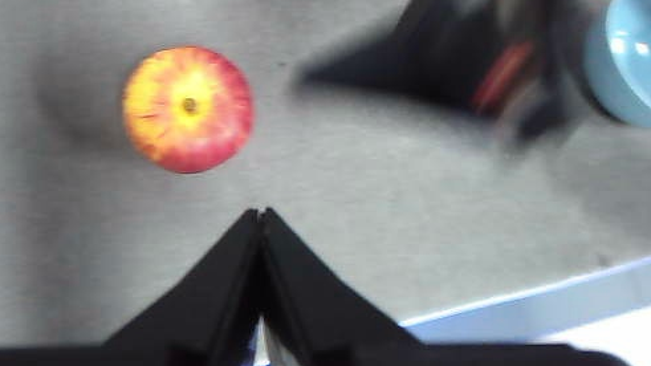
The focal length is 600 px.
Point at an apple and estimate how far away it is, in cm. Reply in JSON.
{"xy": [186, 98], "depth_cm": 31.6}
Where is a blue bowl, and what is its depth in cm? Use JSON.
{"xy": [630, 39], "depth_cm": 50.7}
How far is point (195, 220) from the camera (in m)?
0.372
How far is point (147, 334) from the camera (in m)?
0.081
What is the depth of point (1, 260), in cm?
33.6
